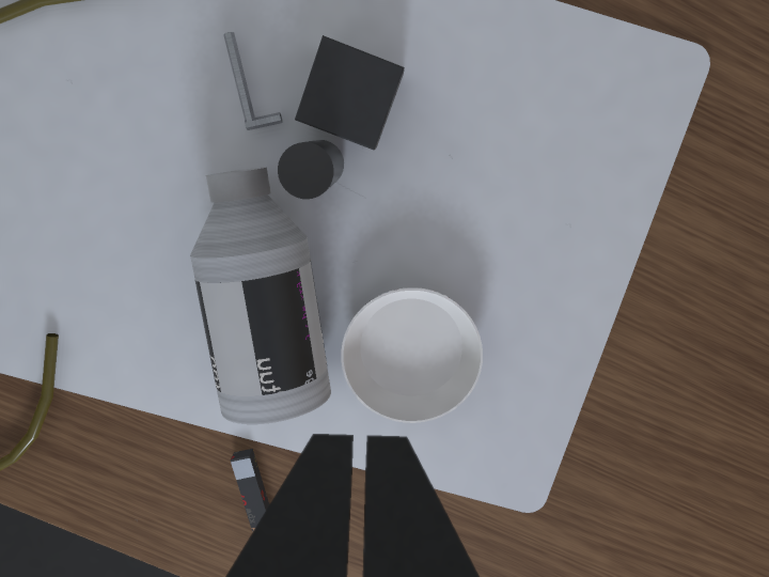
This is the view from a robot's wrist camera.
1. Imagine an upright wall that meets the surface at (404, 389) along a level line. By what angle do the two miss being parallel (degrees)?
About 89°
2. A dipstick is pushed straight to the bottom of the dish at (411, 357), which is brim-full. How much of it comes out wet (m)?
About 0.016 metres
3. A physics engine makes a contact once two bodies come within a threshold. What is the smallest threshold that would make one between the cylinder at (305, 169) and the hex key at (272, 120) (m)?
About 0.016 metres
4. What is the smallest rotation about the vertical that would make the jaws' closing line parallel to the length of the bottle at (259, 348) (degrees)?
About 80°
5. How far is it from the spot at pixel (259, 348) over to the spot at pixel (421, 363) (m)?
About 0.101 metres
